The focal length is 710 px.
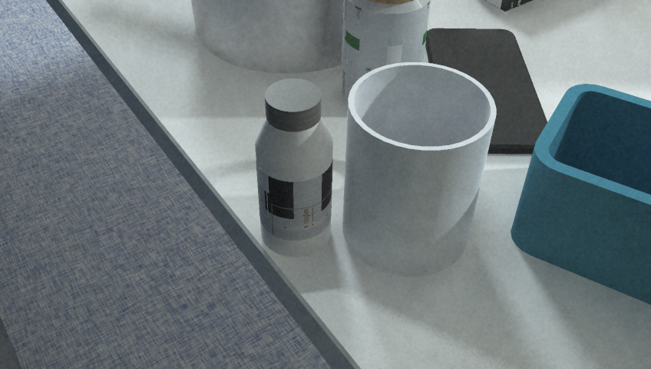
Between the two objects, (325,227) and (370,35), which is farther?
(370,35)

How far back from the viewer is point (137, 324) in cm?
136.9

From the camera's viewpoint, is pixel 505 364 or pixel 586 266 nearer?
pixel 505 364

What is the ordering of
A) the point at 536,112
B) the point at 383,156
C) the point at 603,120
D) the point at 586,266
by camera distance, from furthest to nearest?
the point at 536,112 > the point at 603,120 > the point at 586,266 > the point at 383,156

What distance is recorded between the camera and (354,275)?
1.371 ft

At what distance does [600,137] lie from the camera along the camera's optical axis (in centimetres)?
45.8

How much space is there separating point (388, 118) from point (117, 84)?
0.267 m

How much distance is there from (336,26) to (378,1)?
8.7 cm

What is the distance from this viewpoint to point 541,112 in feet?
1.720

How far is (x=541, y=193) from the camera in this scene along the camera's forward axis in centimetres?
40.0

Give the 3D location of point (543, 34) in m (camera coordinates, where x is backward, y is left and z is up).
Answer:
(-0.622, -0.192, 0.132)

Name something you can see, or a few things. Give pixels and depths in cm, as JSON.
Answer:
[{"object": "bottle", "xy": [294, 170], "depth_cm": 37.9}]

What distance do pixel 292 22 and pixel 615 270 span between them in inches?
11.44

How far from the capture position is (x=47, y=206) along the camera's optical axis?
1603mm

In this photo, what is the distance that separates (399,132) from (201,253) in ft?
3.689

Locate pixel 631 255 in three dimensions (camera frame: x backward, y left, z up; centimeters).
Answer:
(-39.2, -17.0, -3.9)

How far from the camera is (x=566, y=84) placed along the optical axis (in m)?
0.566

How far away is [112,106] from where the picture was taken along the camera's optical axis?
188.1cm
